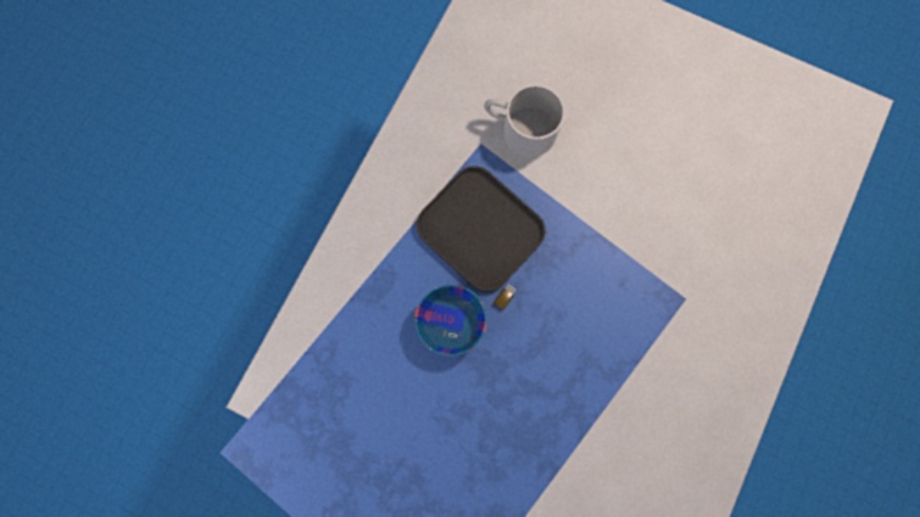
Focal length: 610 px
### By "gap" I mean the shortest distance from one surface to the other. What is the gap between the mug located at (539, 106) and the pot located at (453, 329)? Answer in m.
0.233

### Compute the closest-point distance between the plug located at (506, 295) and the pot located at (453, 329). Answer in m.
0.025

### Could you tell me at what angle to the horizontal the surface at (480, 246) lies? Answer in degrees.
0

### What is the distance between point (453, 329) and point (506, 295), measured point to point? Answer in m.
0.095

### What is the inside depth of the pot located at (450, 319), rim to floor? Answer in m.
0.036

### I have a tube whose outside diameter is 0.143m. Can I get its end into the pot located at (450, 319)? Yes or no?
no

